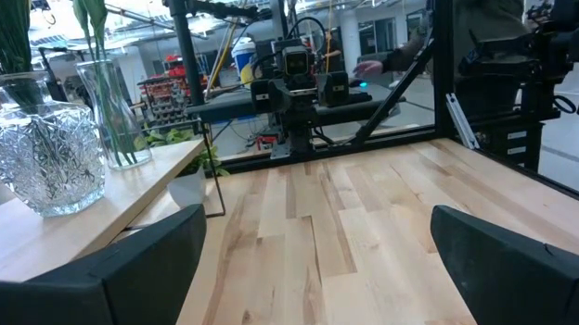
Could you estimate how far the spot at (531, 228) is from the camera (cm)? approximately 30.0 cm
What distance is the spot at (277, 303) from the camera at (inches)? approximately 10.7 in
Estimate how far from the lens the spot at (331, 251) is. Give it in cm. approximately 32.1 cm
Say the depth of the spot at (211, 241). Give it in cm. approximately 37.4 cm
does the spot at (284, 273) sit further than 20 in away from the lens no
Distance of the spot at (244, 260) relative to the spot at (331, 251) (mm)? approximately 97 mm
